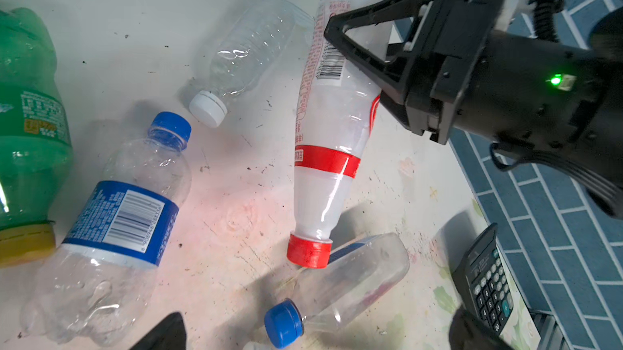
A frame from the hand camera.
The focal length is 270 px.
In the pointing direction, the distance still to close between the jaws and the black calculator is 23.2 cm.
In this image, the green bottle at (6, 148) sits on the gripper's left.
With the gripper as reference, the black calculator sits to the right.
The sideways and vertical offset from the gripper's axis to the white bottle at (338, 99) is 1.7 cm to the right and 4.3 cm up.
